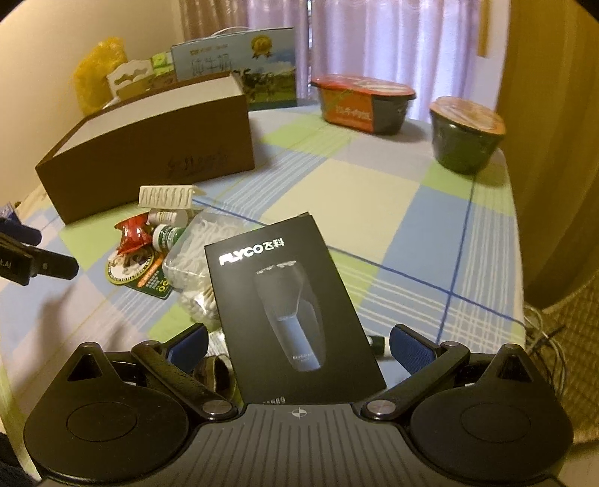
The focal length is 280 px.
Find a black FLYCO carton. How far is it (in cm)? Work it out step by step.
Position in the image: (294, 333)
Endpoints: (226, 340), (350, 301)
Size in pixels = √((350 - 226)² + (340 - 301)²) = 130 px
Actual size ≈ 7.7 cm
Distance = focal length × actual size / size in pixels = 280 × 7.7 / 130 = 16.6 cm
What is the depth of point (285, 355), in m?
0.151
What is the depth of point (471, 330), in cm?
20.9
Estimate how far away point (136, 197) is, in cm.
36.8
